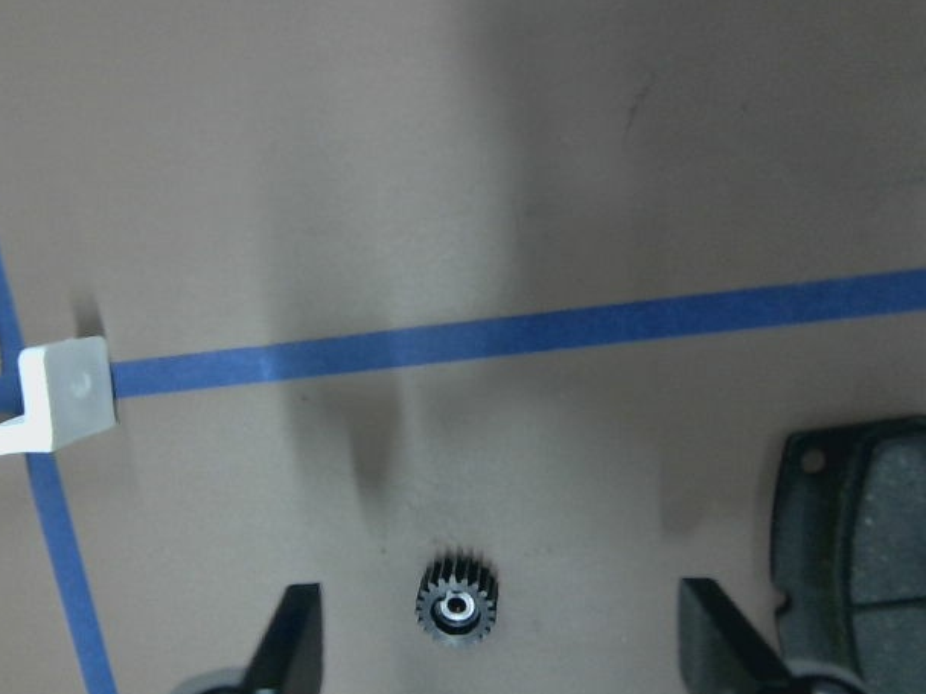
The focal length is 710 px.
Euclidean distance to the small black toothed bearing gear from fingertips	2.8 cm
